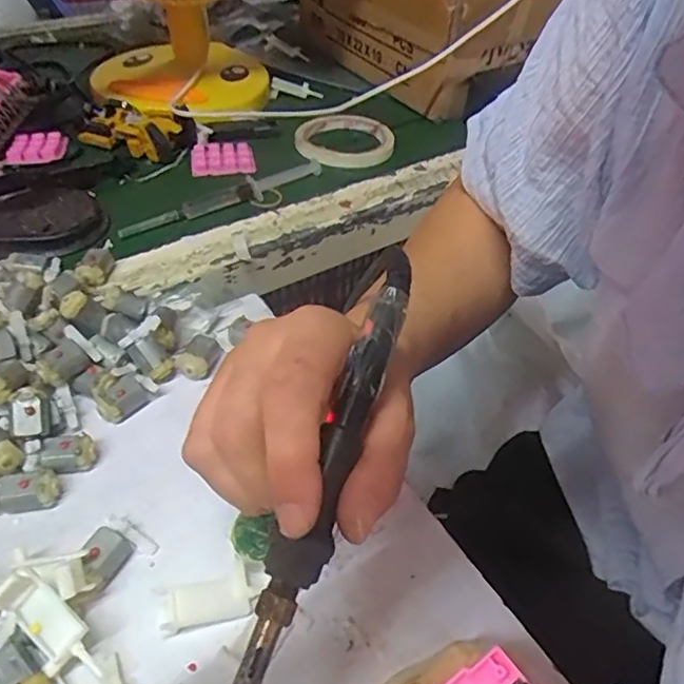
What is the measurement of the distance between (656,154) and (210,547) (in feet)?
0.923

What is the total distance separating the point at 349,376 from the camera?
221 millimetres

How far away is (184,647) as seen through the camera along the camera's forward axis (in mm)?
273

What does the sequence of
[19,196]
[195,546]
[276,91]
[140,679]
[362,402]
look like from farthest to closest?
1. [276,91]
2. [19,196]
3. [195,546]
4. [140,679]
5. [362,402]

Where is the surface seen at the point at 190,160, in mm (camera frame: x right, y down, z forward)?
(-146, -175, 569)

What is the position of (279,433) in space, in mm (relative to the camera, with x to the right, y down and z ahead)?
(-20, 29, 189)

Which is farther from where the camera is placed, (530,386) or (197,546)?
(530,386)

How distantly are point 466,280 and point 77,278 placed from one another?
263 mm

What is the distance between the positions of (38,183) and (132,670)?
1.370ft

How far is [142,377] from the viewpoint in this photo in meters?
0.375

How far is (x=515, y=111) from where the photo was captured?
13.55 inches

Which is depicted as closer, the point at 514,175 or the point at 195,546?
the point at 195,546

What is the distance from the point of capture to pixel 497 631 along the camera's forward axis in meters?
0.284

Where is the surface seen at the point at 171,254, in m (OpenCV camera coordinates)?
(-0.130, -0.067, 0.450)

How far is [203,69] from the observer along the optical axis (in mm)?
664

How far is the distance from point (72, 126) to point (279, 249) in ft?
1.078

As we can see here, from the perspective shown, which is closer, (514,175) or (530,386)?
(514,175)

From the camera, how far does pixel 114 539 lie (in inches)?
11.56

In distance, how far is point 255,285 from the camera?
18.74 inches

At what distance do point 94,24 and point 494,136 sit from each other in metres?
0.695

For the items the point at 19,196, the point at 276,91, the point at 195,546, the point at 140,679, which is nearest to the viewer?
the point at 140,679

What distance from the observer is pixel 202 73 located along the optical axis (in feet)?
2.154

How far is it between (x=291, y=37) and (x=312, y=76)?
0.307 ft
